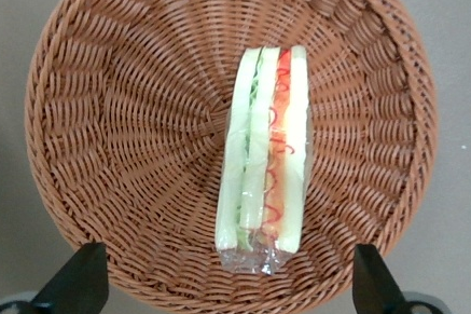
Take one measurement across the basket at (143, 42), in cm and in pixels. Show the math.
Real span ≈ 28.9 cm
Edges: (26, 118), (435, 118)
Span in the image = 435 − 26 = 409 px
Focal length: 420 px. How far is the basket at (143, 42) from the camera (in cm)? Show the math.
Depth = focal length × real span / span in the image = 420 × 28.9 / 409 = 29.7 cm
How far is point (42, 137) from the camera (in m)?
0.301
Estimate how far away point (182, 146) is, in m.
0.338
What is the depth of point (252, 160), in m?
0.251
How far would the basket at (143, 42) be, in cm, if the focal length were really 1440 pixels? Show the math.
Depth = focal length × real span / span in the image = 1440 × 28.9 / 409 = 101.8 cm
